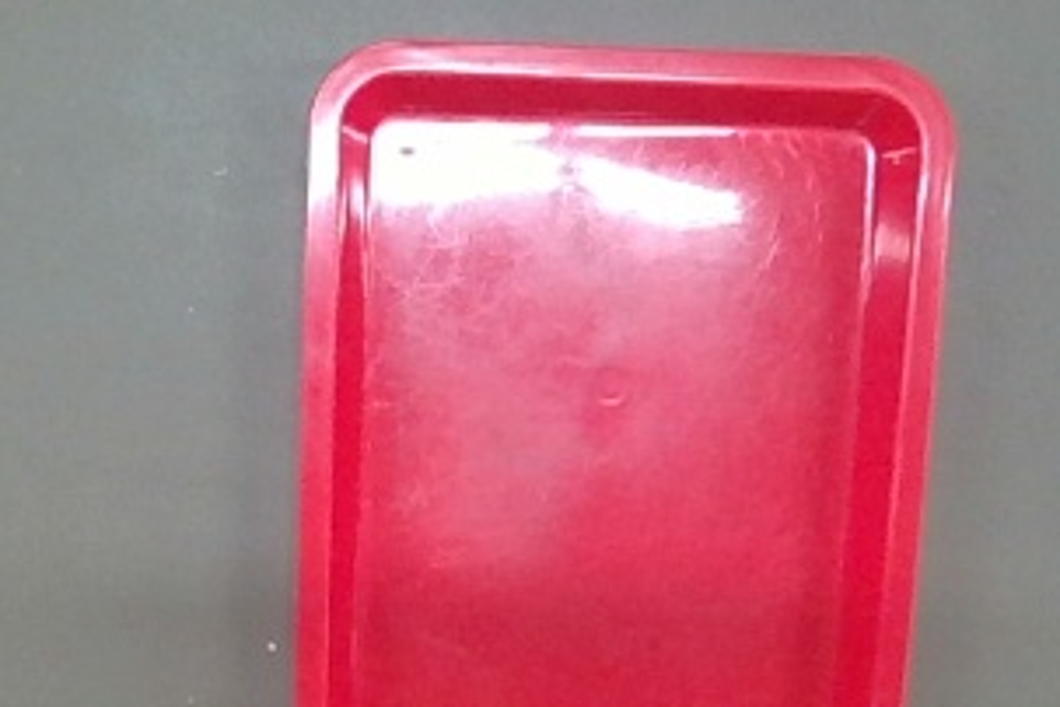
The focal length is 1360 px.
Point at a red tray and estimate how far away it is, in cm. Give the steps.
Location: (627, 288)
Endpoints: (307, 429), (926, 452)
Apparent span = √((926 - 307)² + (452 - 429)²) = 619 px
True span ≈ 25.8 cm
Distance from the camera = focal length · true span / apparent span = 1360 · 25.8 / 619 = 56.7 cm
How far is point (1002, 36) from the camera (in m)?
0.569
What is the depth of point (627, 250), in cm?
58.6
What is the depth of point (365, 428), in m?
0.602
